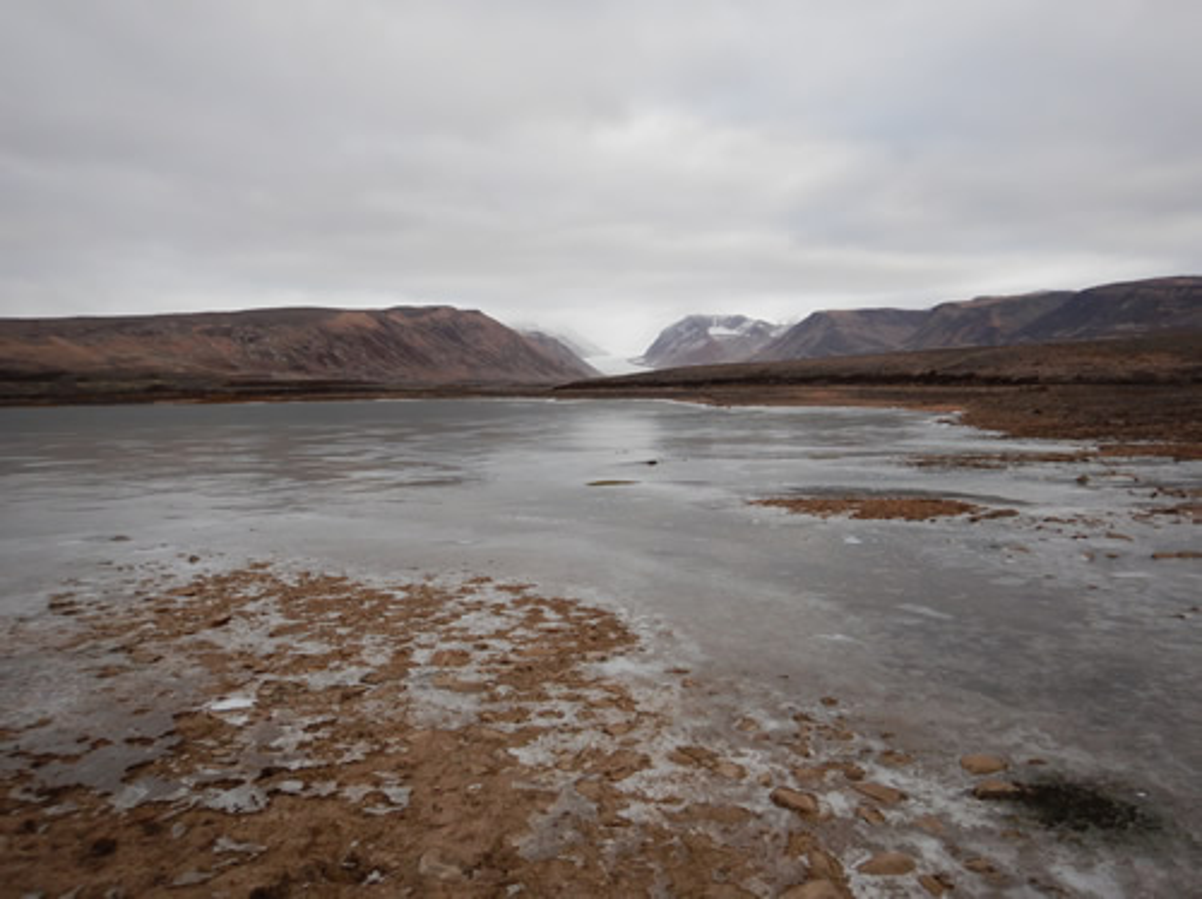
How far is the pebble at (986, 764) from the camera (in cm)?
522.7
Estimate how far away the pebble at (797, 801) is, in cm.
475.8
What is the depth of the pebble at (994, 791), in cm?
488.3
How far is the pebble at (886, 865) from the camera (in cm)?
413.7
